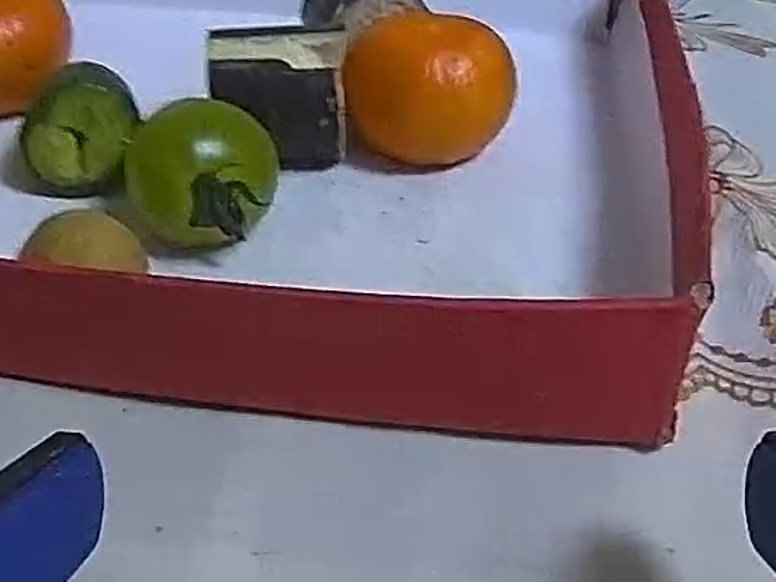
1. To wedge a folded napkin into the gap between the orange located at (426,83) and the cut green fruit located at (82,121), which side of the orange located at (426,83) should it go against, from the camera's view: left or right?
Left
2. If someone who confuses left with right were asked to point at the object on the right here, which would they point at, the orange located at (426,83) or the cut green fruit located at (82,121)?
The cut green fruit
